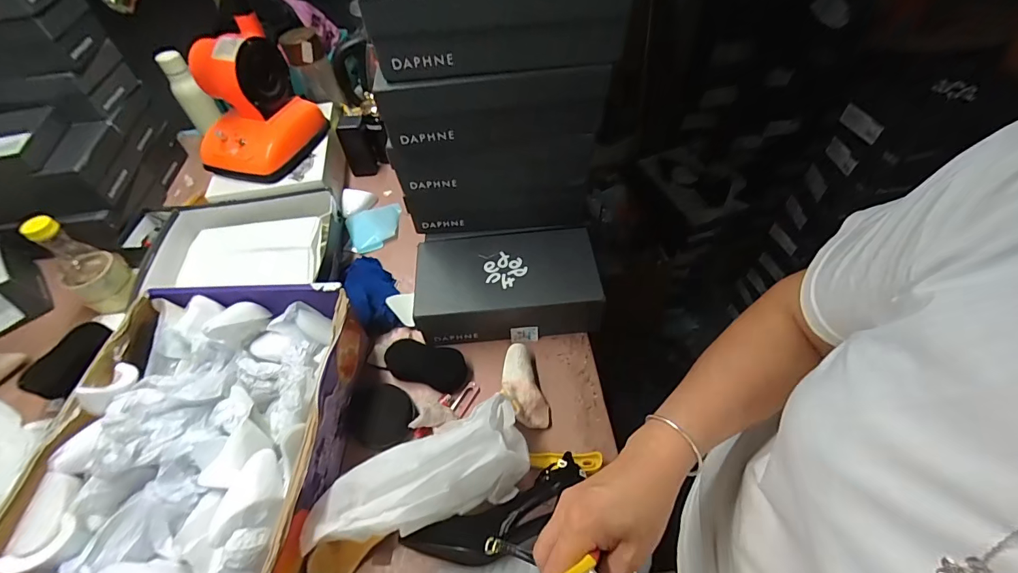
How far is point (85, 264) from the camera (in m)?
0.70
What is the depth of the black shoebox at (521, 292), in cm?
73.8
